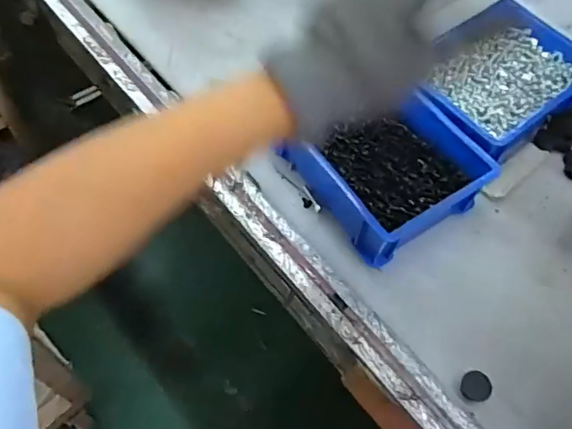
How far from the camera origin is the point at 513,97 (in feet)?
1.850

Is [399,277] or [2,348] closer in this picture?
[2,348]

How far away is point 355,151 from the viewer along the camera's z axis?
535 mm

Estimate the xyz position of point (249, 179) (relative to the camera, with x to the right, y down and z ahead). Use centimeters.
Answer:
(-3.8, -3.6, 53.8)

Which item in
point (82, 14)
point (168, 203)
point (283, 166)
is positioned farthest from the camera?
point (82, 14)

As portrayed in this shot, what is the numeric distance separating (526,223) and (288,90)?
36.0 centimetres

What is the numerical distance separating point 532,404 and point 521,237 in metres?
0.158

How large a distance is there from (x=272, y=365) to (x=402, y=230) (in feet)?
2.745

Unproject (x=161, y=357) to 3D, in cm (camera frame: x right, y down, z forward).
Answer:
(-27.7, 31.9, 115.5)

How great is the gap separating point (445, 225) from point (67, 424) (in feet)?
2.821

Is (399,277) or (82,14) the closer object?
(399,277)

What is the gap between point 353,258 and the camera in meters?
0.500

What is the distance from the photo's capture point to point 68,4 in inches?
26.00

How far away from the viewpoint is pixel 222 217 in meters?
0.555

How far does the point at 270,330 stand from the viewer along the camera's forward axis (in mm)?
1245

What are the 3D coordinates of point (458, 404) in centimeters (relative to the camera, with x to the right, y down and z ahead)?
(14.6, 16.0, 43.6)

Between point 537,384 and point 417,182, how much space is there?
21.0 cm

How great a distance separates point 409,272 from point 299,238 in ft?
0.366

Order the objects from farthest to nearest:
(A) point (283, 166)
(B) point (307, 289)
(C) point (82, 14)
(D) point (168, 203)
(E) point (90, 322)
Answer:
(E) point (90, 322) > (C) point (82, 14) > (A) point (283, 166) > (B) point (307, 289) > (D) point (168, 203)

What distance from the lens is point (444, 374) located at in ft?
1.469

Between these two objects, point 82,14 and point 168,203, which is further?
point 82,14

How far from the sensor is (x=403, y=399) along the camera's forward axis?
0.436 m

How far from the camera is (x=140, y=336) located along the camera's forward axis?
1.150 meters
